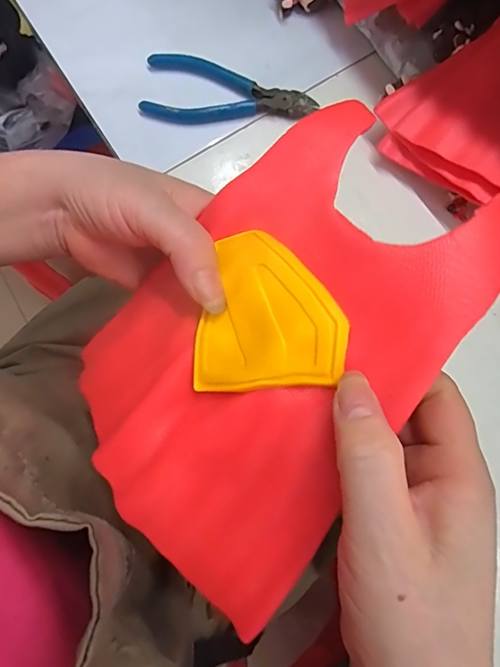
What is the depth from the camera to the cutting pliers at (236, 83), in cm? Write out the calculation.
Edge pixels: (148, 66), (312, 98)
Physical span parallel to the image plane ≈ 12.3 cm
Span in the image = √((312 - 148)² + (98 - 66)²) = 167 px
Focal length ≈ 440 px
Distance from the camera = focal length × physical span / span in the image = 440 × 12.3 / 167 = 32.4 cm
